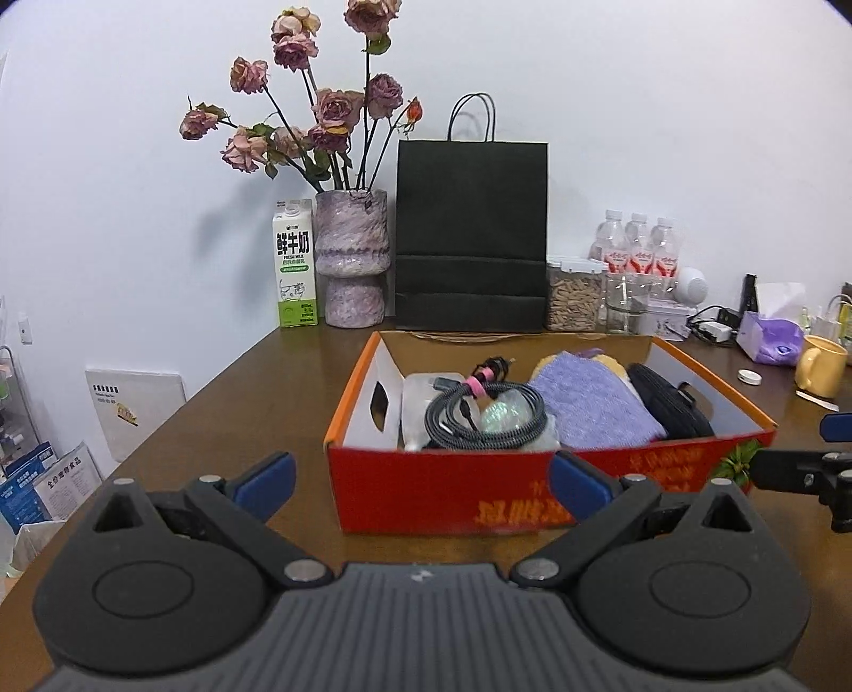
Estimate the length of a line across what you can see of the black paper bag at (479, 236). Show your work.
Actual size ≈ 25.3 cm
Edges: (395, 234), (546, 238)
Size in the image = √((546 - 395)² + (238 - 234)²) = 151 px
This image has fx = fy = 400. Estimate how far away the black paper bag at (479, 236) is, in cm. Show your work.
Depth = focal length × actual size / size in the image = 400 × 25.3 / 151 = 67.0 cm
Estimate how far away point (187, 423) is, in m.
0.375
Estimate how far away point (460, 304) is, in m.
0.668
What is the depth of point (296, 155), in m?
0.612
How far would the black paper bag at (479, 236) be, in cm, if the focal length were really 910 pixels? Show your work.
Depth = focal length × actual size / size in the image = 910 × 25.3 / 151 = 152.5 cm
